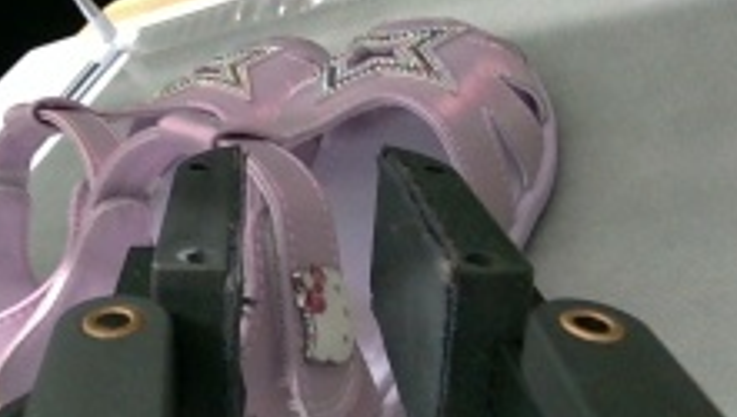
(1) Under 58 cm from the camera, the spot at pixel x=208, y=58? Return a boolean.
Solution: True
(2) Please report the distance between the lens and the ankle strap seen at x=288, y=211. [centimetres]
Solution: 10.3 cm.
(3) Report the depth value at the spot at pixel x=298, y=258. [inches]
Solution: 3.9 in.
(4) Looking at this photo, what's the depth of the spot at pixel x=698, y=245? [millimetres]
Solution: 159 mm.
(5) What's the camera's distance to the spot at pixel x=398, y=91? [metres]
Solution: 0.174 m.
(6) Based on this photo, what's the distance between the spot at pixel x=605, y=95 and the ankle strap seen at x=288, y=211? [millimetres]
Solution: 126 mm.
